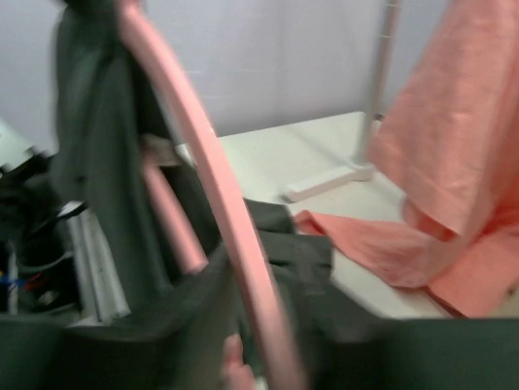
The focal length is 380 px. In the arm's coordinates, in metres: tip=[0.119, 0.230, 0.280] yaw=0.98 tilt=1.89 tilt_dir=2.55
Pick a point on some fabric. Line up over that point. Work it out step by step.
Fabric: at (484, 137)
Going straight down, the gripper lands: below the picture
Error right in the picture: about 0.179 m
Error up in the picture: about 0.184 m
Picture right, in the arm's axes = (cos(yaw), sin(yaw)) = (cos(0.98), sin(0.98)) = (0.557, 0.830)
Picture up, in the arm's axes = (-sin(yaw), cos(yaw)) = (-0.830, 0.557)
Move = error right * picture right + error up * picture up = 0.179 * (0.557, 0.830) + 0.184 * (-0.830, 0.557) = (-0.053, 0.251) m
New position = tip + move = (0.119, 0.230) + (-0.053, 0.251) = (0.066, 0.481) m
Distance to move = sqrt((-0.053)^2 + 0.251^2) = 0.257 m
Lined up before the move (within 0.02 m)? 0.257 >= 0.02, so no
